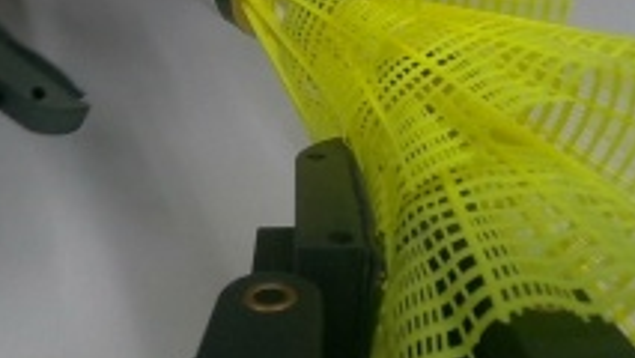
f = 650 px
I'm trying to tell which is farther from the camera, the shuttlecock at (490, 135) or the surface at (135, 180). The surface at (135, 180).
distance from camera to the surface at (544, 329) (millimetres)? 68 mm.
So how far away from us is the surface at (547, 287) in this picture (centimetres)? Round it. 8 cm.
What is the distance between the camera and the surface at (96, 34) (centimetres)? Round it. 24 cm.
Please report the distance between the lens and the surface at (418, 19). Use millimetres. 115 mm.
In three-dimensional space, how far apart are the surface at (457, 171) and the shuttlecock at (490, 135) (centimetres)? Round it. 1 cm.
